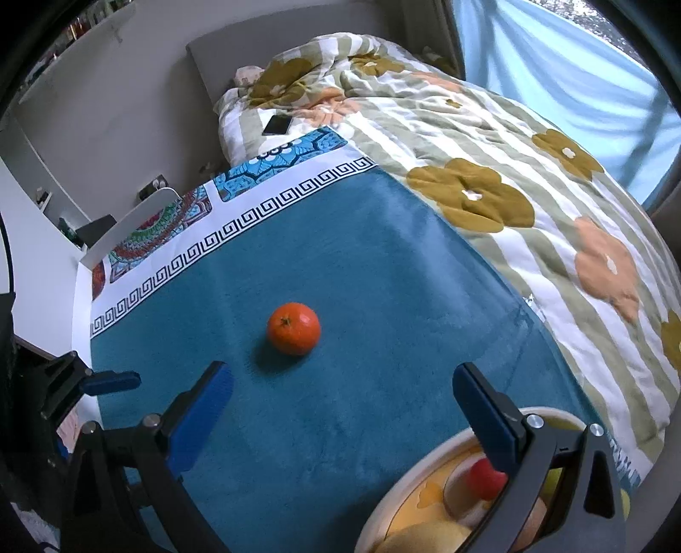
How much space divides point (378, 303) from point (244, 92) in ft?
3.648

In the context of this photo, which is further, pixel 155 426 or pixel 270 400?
pixel 270 400

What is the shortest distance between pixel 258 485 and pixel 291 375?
0.306ft

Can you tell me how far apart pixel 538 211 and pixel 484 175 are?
0.507 feet

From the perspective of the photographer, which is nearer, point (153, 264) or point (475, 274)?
point (475, 274)

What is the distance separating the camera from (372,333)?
194mm

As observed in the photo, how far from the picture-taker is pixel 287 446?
0.160 meters

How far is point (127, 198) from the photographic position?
0.956 meters

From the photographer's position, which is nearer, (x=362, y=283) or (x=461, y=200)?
(x=362, y=283)

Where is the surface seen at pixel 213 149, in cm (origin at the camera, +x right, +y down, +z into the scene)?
(-63.8, -70.4, 106.2)

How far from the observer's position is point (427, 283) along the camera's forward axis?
20.7 cm

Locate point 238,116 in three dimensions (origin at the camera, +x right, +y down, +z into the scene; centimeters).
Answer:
(-37.4, -63.3, 75.0)

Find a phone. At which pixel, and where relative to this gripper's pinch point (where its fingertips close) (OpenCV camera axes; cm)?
(277, 125), offset (-20.8, -57.4, 58.6)

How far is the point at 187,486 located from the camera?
14.4 cm

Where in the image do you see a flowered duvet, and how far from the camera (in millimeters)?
(490, 179), 501 millimeters

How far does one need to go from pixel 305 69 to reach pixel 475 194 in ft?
2.473

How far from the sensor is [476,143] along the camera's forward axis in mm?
590

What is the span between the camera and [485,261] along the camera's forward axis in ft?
0.692

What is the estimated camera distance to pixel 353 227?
0.243 m

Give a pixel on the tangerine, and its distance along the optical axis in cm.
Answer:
(293, 329), 17.3 cm
